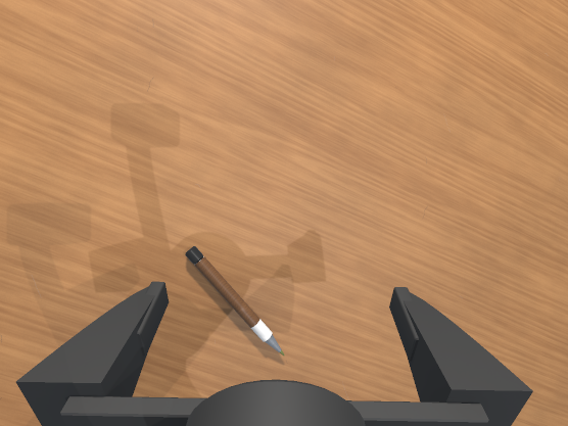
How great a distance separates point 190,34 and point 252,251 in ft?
0.55

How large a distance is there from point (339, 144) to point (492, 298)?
0.19 metres

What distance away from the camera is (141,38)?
0.23 m

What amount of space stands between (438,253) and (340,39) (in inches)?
7.62

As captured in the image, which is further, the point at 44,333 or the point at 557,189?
the point at 557,189

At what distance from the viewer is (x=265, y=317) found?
250 millimetres

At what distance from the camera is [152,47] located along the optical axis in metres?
0.23

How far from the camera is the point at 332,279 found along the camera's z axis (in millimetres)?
260

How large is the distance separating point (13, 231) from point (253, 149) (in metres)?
0.17

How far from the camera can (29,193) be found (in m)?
0.22

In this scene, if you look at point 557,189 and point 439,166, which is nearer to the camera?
point 439,166

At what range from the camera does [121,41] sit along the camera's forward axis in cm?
22.9

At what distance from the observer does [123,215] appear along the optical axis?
231 mm

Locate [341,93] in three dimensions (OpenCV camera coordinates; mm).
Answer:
(46, -95, 260)

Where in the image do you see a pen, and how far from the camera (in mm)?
(232, 297), 236 mm

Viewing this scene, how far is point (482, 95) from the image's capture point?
0.28 meters

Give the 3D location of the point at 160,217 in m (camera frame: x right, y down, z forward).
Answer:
(-0.087, 0.003, 0.235)

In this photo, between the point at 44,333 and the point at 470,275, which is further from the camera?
the point at 470,275
